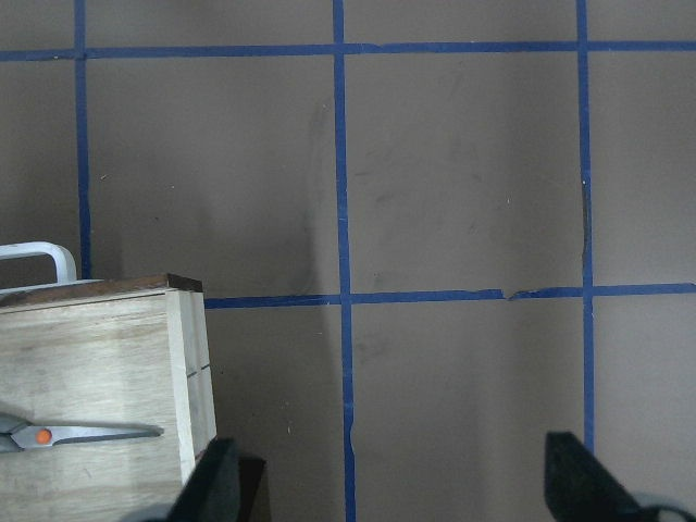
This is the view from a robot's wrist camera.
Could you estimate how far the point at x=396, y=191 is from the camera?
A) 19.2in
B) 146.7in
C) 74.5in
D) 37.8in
A) 19.2in
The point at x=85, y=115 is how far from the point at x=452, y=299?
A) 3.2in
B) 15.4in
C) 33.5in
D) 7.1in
B) 15.4in
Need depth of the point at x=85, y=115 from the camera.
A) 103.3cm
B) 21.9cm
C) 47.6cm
C) 47.6cm
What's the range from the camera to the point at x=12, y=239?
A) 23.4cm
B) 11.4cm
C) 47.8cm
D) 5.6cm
C) 47.8cm
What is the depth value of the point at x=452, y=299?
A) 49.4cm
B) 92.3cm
A) 49.4cm
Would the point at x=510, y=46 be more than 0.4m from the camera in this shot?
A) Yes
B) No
A) Yes
